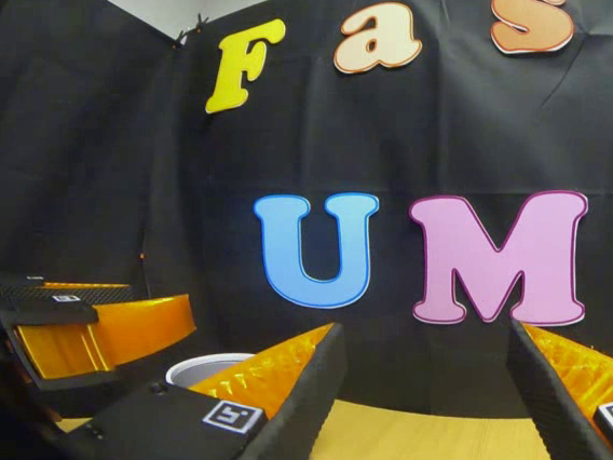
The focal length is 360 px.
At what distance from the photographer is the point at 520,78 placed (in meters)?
0.508

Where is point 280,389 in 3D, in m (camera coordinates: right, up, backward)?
(-0.013, -0.060, -0.105)

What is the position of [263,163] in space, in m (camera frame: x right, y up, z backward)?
(-0.113, 0.184, -0.861)

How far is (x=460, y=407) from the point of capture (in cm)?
63.6

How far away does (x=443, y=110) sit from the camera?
1.962 ft

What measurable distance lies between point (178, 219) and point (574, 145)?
106.3 centimetres

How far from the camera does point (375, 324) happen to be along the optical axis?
2.385 ft

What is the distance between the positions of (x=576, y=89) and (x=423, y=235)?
17.99 inches

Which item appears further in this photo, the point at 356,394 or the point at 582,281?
the point at 356,394

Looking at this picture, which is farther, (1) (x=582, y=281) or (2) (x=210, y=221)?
(2) (x=210, y=221)

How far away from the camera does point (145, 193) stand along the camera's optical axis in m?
1.033

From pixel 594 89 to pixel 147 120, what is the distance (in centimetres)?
124.6

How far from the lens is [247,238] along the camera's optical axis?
90.1 centimetres

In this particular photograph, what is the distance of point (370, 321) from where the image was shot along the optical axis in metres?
0.732

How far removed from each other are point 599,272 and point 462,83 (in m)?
0.509

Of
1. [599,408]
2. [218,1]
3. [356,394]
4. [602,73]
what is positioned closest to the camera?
[599,408]

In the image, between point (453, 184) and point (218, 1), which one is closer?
point (453, 184)

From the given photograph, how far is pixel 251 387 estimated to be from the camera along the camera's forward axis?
0.107 meters

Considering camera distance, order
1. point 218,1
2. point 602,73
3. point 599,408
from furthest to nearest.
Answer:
point 218,1 → point 602,73 → point 599,408

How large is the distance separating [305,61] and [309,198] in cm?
39.5

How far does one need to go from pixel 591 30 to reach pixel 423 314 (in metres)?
0.771

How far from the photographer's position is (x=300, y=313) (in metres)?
0.828

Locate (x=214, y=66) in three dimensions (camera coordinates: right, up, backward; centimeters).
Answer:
(-33.3, 55.8, -97.2)
